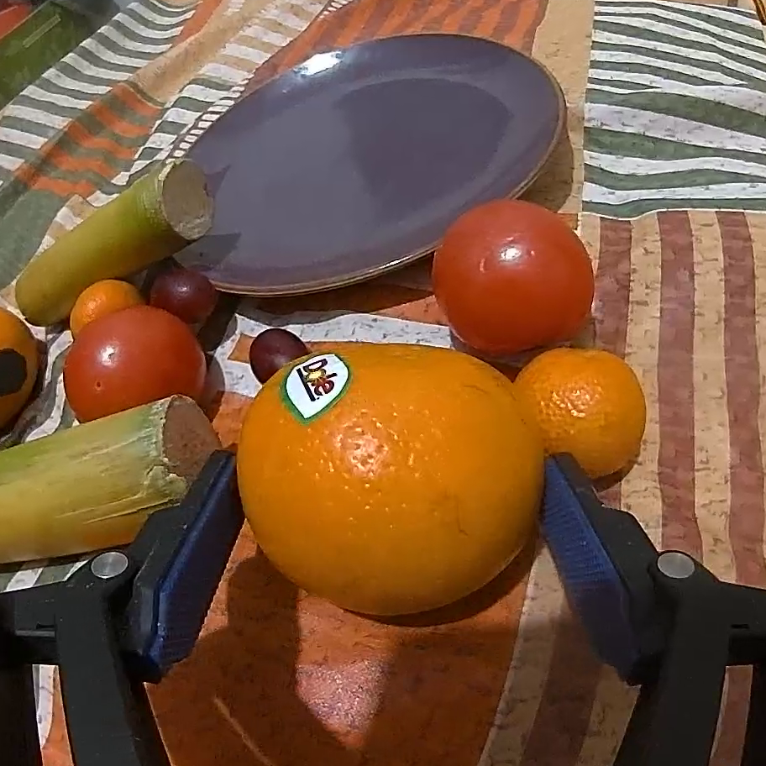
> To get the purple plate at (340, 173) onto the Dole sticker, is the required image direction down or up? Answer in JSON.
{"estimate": "down"}
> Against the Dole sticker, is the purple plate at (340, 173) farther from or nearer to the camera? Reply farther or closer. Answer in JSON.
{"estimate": "farther"}
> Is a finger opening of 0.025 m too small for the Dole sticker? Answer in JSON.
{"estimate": false}
